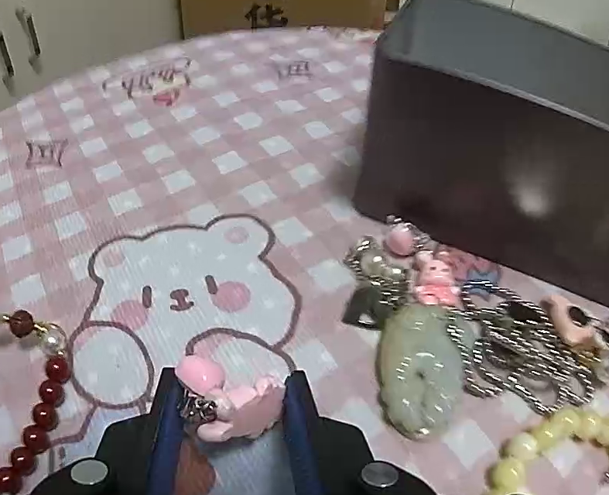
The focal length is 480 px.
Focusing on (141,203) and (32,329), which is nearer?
(32,329)

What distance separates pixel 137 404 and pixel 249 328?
4.2cm

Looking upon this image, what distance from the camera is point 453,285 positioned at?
160 mm

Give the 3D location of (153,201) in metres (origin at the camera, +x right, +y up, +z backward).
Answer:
(-0.060, 0.019, -0.184)

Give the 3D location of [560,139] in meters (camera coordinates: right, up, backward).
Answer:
(0.080, 0.033, -0.130)

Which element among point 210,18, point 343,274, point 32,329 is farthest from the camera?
point 210,18

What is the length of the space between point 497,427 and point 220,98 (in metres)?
0.200

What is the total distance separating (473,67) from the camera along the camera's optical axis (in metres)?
0.213

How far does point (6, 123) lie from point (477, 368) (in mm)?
257

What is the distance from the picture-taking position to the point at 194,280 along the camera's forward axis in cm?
15.9

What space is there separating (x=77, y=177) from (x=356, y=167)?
122 mm

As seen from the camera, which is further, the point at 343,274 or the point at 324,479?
the point at 343,274

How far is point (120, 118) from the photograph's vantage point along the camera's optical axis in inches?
8.86

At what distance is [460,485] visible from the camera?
11.7 cm

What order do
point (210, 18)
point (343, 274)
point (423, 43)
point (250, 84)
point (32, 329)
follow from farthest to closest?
point (210, 18)
point (250, 84)
point (423, 43)
point (343, 274)
point (32, 329)

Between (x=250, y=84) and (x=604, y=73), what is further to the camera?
(x=250, y=84)

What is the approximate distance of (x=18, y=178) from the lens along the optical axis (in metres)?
0.191

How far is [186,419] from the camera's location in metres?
0.120

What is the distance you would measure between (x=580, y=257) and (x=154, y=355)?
0.496ft

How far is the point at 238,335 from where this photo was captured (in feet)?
0.478

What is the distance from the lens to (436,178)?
161mm

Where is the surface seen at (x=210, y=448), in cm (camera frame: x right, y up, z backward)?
(-2.4, -5.5, -12.0)

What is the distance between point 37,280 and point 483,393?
156mm
